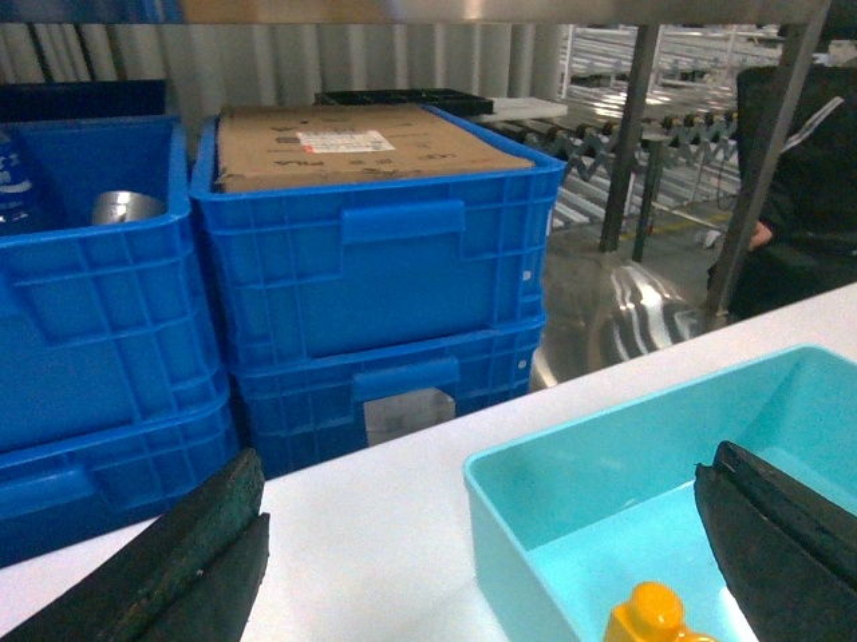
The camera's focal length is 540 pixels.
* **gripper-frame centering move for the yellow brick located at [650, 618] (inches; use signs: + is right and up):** 3.8, -7.5
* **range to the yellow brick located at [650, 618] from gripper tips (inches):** 9.0
